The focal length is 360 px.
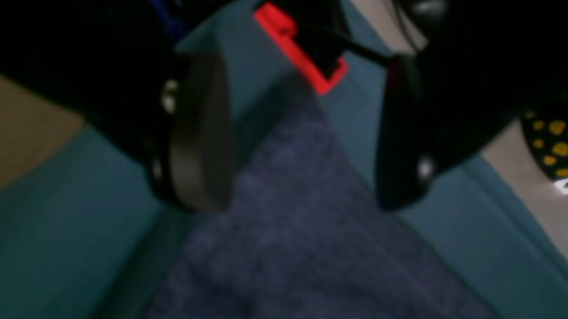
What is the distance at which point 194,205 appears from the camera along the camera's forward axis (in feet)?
0.28

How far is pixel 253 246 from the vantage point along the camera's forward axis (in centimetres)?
15.1

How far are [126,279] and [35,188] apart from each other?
38 mm

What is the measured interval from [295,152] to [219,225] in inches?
2.13

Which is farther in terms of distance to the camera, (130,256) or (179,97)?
(130,256)

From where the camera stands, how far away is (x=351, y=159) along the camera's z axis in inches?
8.10

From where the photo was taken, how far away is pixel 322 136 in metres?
0.19

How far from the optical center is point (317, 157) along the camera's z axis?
0.616 feet

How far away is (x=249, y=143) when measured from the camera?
0.538 feet

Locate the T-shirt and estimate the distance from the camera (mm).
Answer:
[307, 285], 161 mm

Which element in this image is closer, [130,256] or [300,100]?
[130,256]

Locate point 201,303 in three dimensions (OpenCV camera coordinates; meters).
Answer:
(-0.029, 0.050, 0.133)

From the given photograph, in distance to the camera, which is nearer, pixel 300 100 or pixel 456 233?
pixel 300 100

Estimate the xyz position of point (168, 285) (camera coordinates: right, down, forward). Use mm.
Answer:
(-39, 42, 129)

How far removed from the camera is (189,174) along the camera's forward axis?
78mm

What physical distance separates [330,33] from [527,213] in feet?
0.82

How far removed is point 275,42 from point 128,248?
12.3 centimetres

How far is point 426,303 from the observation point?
8.01 inches
